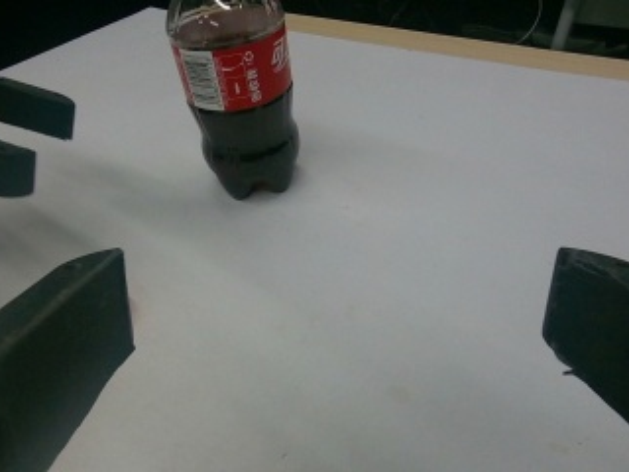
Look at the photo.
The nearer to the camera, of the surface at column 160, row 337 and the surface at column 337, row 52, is the surface at column 160, row 337.
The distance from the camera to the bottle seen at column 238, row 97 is 224 millimetres.
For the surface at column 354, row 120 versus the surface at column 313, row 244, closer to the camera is the surface at column 313, row 244.
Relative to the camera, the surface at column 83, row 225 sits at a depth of 277 millimetres.
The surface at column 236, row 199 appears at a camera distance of 284 millimetres.
